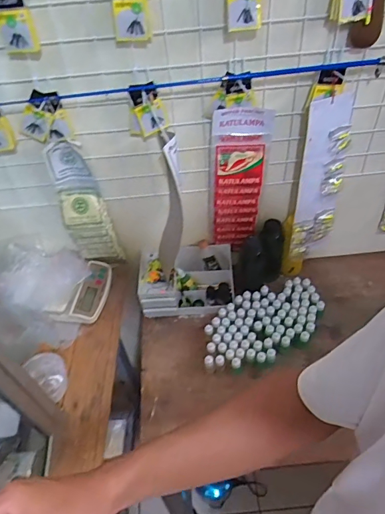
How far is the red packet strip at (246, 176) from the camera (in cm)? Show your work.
Edges: (246, 106), (230, 245)
True size ≈ 30.5 cm
Size in the image = √((246 − 230)² + (245 − 106)²) = 140 px
Focal length ≈ 420 px
Distance from the camera = focal length × true size ÷ size in the image = 420 × 30.5 ÷ 140 = 91.5 cm
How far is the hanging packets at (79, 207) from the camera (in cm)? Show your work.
Edges: (58, 139), (102, 261)
True size ≈ 28.7 cm
Size in the image = √((102 − 58)² + (261 − 139)²) = 130 px
Distance from the camera = focal length × true size ÷ size in the image = 420 × 28.7 ÷ 130 = 92.7 cm
